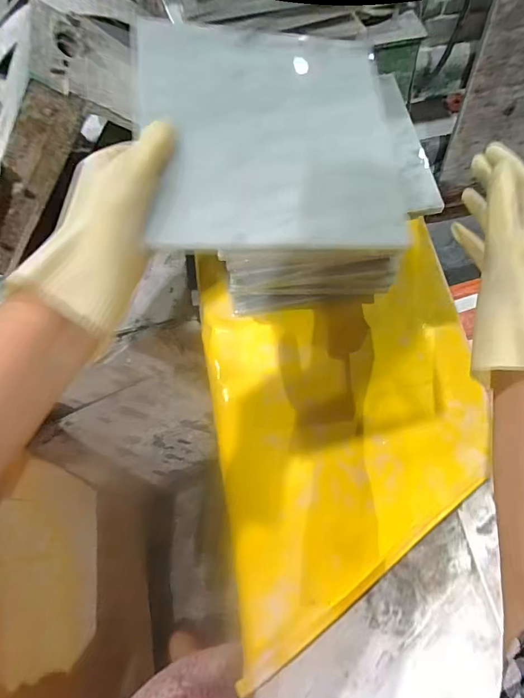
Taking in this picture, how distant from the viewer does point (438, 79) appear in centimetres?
114.3

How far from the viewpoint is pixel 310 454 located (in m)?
0.465

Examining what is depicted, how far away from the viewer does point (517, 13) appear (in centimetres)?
95.6

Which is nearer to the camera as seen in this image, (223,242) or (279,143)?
(223,242)

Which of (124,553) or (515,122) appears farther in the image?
(515,122)

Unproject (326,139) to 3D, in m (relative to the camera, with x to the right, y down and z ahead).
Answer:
(0.051, -0.165, 0.322)

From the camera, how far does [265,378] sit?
49.9 centimetres

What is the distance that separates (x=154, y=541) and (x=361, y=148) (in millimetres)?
1046

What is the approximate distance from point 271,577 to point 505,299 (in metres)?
0.336

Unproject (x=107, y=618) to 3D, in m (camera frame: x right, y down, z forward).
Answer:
(-0.334, 0.584, 0.882)

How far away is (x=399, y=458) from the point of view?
1.482ft

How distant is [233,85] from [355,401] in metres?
0.341

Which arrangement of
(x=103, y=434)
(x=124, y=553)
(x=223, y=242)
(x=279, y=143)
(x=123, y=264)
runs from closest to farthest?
(x=123, y=264) < (x=223, y=242) < (x=279, y=143) < (x=103, y=434) < (x=124, y=553)

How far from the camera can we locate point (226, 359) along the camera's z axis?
0.519 m

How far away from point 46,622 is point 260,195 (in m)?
0.774

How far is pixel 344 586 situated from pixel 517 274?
1.082ft

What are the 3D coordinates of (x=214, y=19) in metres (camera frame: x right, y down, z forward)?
(-0.051, -0.355, 0.439)

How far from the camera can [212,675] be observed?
0.560m

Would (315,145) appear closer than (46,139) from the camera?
Yes

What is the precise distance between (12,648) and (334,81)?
842 millimetres

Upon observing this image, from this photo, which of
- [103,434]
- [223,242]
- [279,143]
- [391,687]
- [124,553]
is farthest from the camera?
[124,553]

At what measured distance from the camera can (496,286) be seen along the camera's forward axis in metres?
0.301

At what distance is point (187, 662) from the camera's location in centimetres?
60.1
